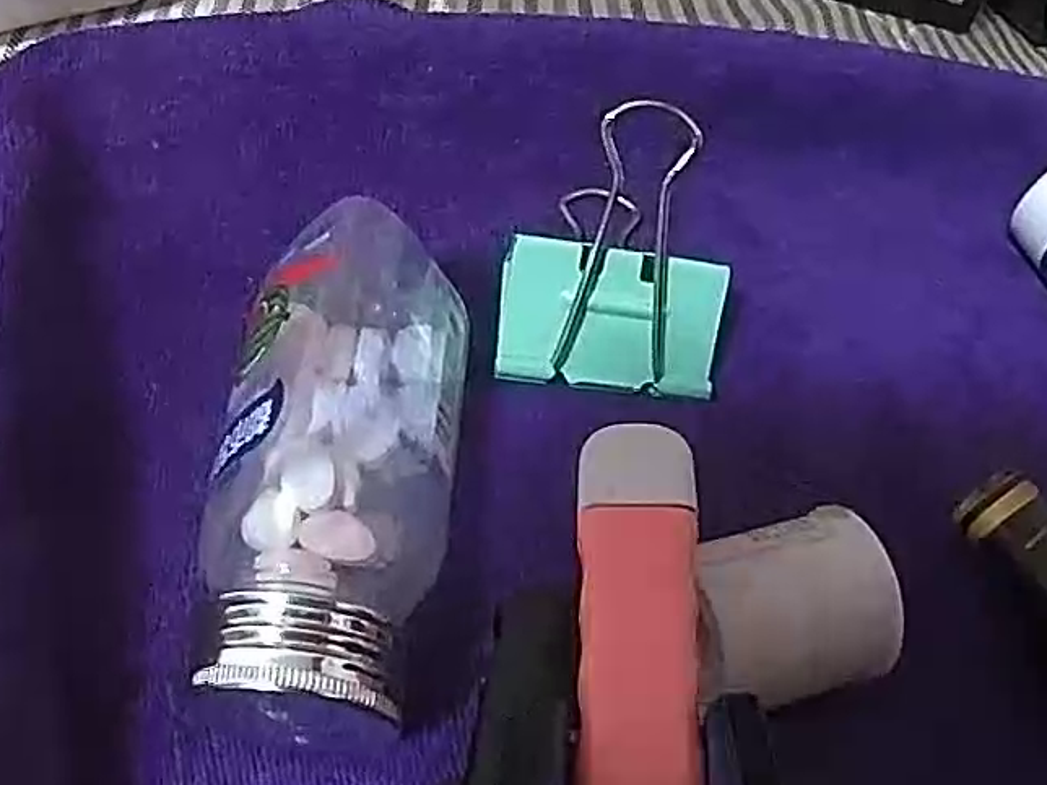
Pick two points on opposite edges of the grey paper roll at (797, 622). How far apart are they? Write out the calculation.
True span ≈ 2.7 cm
Opposite edges: (769, 525), (819, 695)
Span in pixels = sqrt((819 - 769)^2 + (695 - 525)^2) = 177 px
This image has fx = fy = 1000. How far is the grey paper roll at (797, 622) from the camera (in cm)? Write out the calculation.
Distance = focal length * true span / span in pixels = 1000 * 2.7 / 177 = 15.3 cm
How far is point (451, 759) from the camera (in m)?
0.147
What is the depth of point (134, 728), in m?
0.135
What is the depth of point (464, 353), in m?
0.171
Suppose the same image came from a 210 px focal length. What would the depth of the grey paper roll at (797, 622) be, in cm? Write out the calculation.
Distance = focal length * true span / span in pixels = 210 * 2.7 / 177 = 3.2 cm
